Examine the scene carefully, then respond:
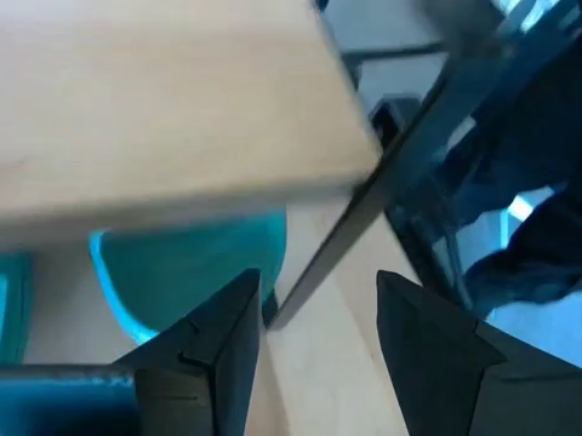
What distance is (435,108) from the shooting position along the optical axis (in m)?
0.09

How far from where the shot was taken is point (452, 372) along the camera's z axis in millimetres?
65

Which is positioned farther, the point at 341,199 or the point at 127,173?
the point at 341,199

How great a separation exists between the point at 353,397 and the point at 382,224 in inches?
4.19

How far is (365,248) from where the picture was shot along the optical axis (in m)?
0.24

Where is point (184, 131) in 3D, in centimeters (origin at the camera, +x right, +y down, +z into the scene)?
(-2.3, -1.9, 8.6)

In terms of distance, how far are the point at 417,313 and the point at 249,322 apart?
3.5 cm

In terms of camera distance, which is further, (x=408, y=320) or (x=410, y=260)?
(x=410, y=260)

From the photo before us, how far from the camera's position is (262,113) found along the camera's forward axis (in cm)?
9.4

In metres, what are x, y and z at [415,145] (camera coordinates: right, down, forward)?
(0.030, -0.017, 0.096)

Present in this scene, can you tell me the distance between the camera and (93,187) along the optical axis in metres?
0.07

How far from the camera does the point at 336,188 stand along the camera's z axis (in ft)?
0.33

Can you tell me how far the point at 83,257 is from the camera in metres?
0.20

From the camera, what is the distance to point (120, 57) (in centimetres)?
8.9

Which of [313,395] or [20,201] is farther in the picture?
[313,395]

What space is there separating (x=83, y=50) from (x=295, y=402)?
17.4 centimetres

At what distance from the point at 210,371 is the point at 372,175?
6.3 centimetres
